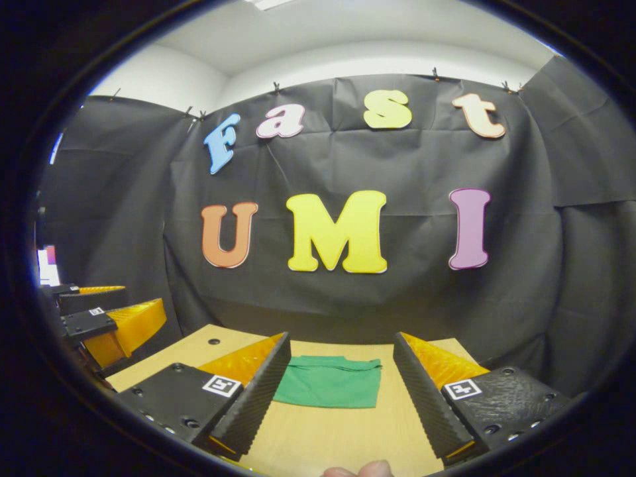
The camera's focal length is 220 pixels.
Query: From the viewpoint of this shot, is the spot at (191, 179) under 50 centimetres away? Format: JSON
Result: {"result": false}
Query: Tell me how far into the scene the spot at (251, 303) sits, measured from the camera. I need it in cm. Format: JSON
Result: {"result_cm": 83.0}
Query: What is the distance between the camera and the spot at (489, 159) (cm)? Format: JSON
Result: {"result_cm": 58.0}
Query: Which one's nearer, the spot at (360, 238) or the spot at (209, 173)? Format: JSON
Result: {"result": "spot at (360, 238)"}
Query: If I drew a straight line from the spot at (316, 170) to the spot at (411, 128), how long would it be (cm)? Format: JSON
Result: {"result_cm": 40.9}
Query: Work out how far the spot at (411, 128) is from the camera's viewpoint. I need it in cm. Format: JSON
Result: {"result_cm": 67.7}
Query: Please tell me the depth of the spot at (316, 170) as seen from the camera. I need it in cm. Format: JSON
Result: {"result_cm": 77.0}
